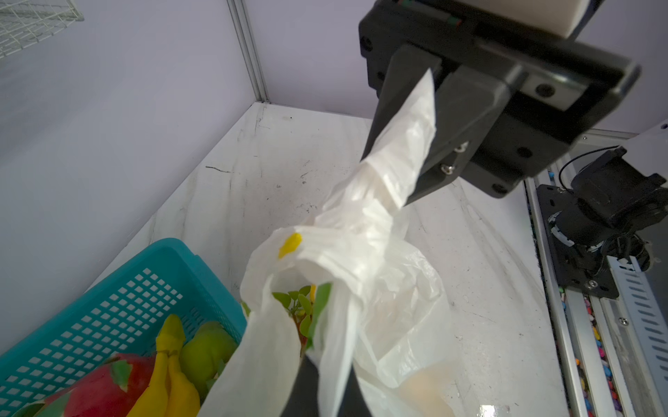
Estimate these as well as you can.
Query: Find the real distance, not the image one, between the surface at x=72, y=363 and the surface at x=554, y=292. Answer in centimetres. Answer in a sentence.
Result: Going straight from the surface at x=72, y=363 to the surface at x=554, y=292 covers 66.4cm.
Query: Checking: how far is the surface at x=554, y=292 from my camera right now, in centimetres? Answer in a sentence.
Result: The depth of the surface at x=554, y=292 is 35.6cm.
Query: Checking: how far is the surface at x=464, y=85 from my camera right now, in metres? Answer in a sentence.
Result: The surface at x=464, y=85 appears at a camera distance of 0.088m.
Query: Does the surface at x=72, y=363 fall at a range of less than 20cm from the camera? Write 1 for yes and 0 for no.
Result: 0
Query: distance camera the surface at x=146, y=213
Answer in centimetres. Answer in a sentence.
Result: The estimated depth of the surface at x=146, y=213 from the camera is 49.4cm.
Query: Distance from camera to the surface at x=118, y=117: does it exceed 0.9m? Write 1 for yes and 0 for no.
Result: 0
